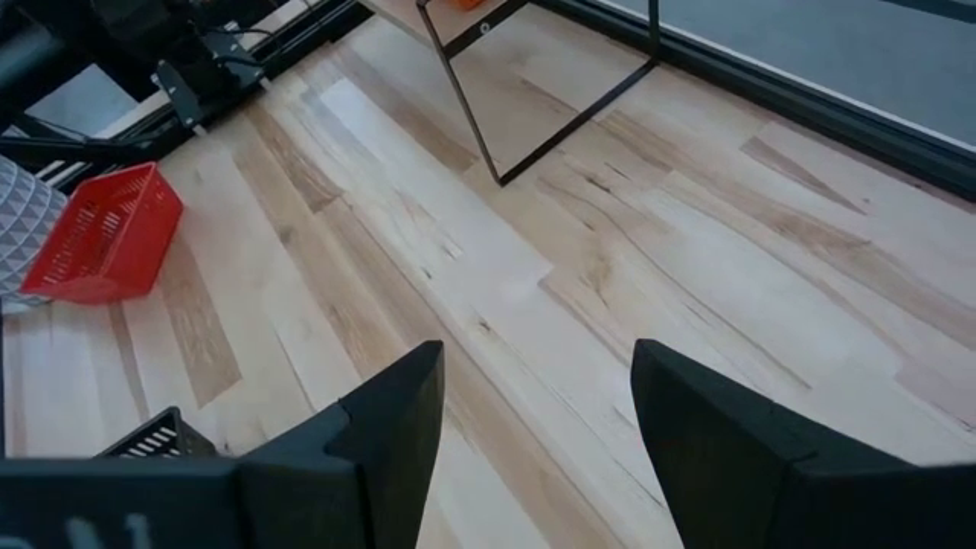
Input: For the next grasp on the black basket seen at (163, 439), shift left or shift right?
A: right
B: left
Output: B: left
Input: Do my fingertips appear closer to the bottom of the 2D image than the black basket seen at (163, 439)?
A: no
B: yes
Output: A: no
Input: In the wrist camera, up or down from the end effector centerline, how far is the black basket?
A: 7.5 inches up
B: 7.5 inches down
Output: B: 7.5 inches down
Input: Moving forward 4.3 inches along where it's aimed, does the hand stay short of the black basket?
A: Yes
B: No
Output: A: Yes
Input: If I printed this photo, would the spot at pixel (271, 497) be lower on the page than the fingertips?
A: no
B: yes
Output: B: yes
